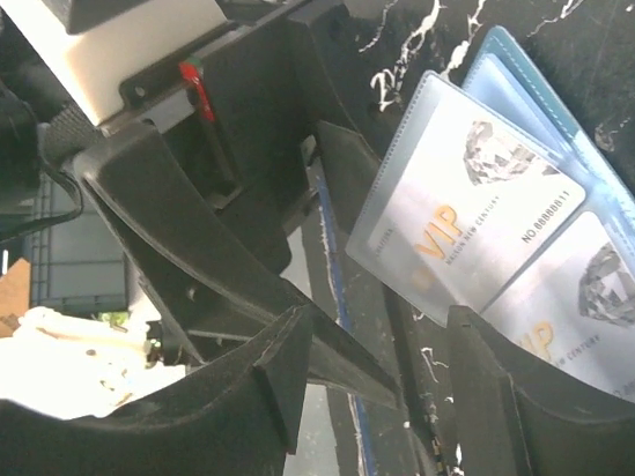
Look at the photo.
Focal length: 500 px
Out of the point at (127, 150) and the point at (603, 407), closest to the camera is the point at (603, 407).
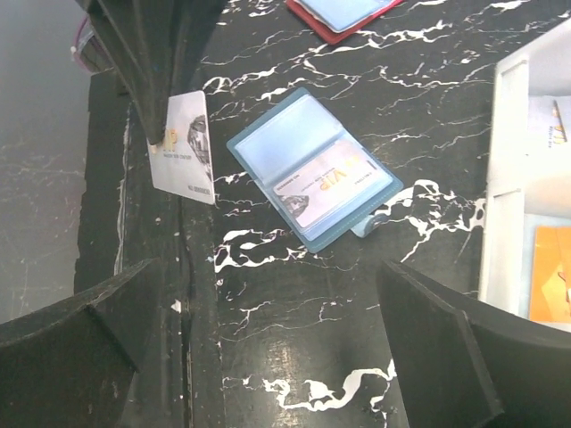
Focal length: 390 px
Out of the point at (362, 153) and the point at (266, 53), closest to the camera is the point at (362, 153).
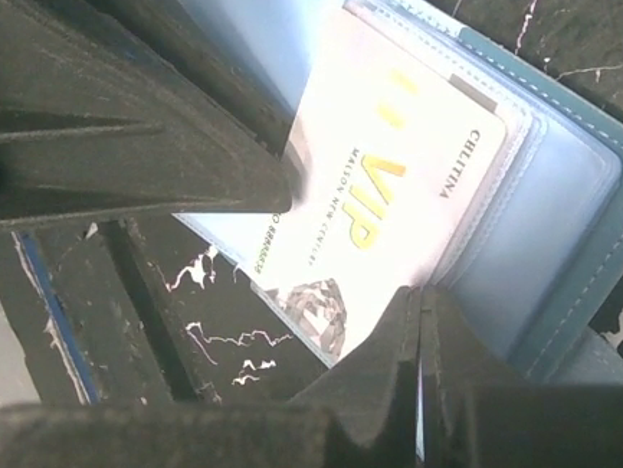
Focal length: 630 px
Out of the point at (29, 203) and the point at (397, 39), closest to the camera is the point at (397, 39).
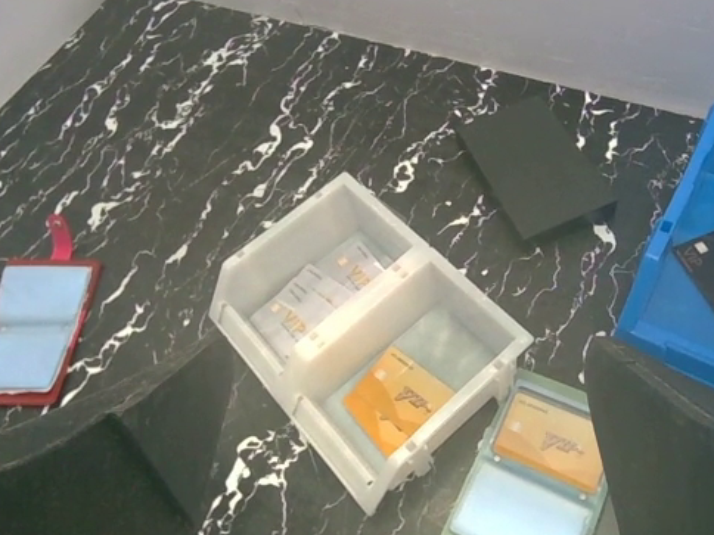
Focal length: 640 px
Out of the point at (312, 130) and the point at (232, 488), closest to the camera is the point at (232, 488).
